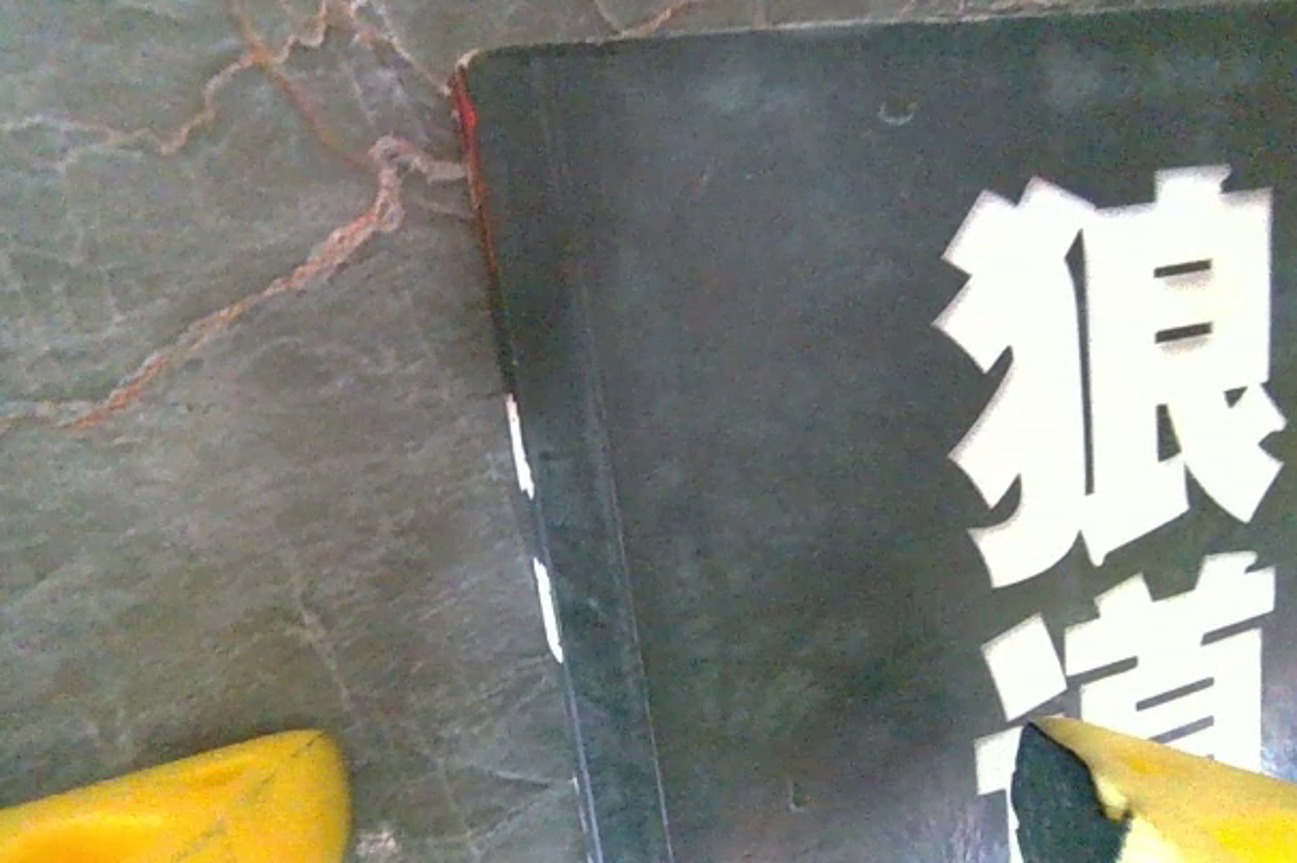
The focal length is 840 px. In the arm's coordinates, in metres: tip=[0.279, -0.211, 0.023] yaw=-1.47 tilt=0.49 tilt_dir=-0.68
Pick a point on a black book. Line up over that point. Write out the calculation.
Black book: at (932, 347)
Spot straight below the gripper: (684, 765)
Offset right in the picture ≈ 0.028 m
Offset up in the picture ≈ 0.046 m
Picture right, in the arm's axes = (cos(yaw), sin(yaw)) = (cos(-1.47), sin(-1.47)) = (0.101, -0.995)
Picture up, in the arm's axes = (-sin(yaw), cos(yaw)) = (0.995, 0.101)
Move = offset right × picture right + offset up × picture up = 0.028 × (0.101, -0.995) + 0.046 × (0.995, 0.101) = (0.049, -0.023) m
Goal = tip + move = (0.279, -0.211) + (0.049, -0.023) = (0.328, -0.234) m
Length of the move = √(0.049² + (-0.023)²) = 0.054 m
Lined up already (within 0.02 m)? 0.054 ≥ 0.02, so no
